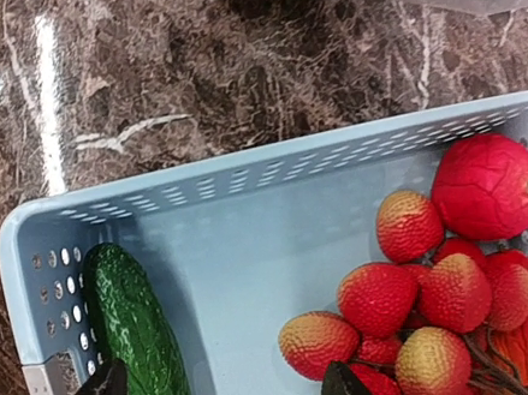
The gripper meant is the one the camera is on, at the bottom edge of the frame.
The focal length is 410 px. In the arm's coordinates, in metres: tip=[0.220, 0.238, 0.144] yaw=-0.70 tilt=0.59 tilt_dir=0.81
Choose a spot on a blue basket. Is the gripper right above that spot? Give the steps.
Blue basket: pixel (247, 238)
Spot straight below the gripper: (216, 297)
Gap right in the image ≈ 0.017 m
Gap up in the image ≈ 0.034 m
Image right, in the arm's axes = (cos(yaw), sin(yaw)) = (cos(-0.70), sin(-0.70)) = (0.765, -0.644)
Image up, in the arm's axes = (-sin(yaw), cos(yaw)) = (0.644, 0.765)
Move = gap right · image right + gap up · image up = 0.017 · (0.765, -0.644) + 0.034 · (0.644, 0.765) = (0.035, 0.015) m
Goal = tip + move = (0.220, 0.238) + (0.035, 0.015) = (0.255, 0.253) m
Length of the move = √(0.035² + 0.015²) = 0.038 m
Lined up (within 0.02 m)? 0.038 ≥ 0.02, so no
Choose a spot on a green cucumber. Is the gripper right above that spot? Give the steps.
Green cucumber: pixel (129, 322)
Spot straight below the gripper: (216, 297)
Gap right in the image ≈ -0.042 m
Gap up in the image ≈ -0.006 m
Image right, in the arm's axes = (cos(yaw), sin(yaw)) = (cos(-0.70), sin(-0.70)) = (0.765, -0.644)
Image up, in the arm's axes = (-sin(yaw), cos(yaw)) = (0.644, 0.765)
Move = gap right · image right + gap up · image up = -0.042 · (0.765, -0.644) + (-0.006) · (0.644, 0.765) = (-0.036, 0.022) m
Goal = tip + move = (0.220, 0.238) + (-0.036, 0.022) = (0.184, 0.260) m
Length of the move = √((-0.036)² + 0.022²) = 0.042 m
Lined up (within 0.02 m)? 0.042 ≥ 0.02, so no
